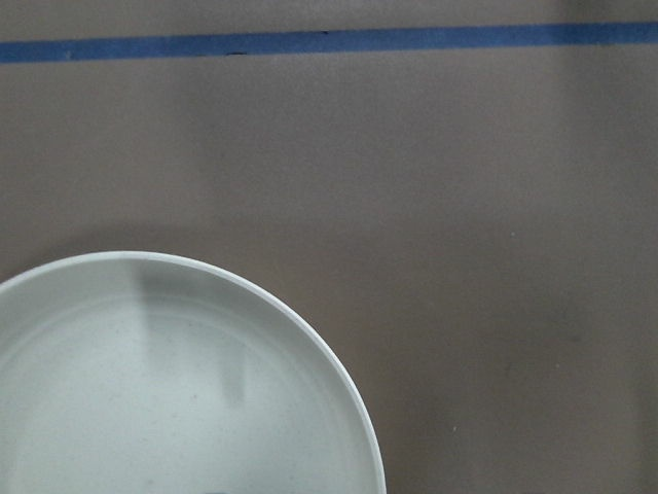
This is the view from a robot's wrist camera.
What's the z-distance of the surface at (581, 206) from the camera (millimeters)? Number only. 216
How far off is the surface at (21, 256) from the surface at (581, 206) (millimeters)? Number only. 256
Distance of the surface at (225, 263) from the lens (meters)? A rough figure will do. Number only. 0.22
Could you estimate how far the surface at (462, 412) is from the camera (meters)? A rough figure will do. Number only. 0.21
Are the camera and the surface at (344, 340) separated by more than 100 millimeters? yes
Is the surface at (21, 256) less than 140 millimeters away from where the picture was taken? no
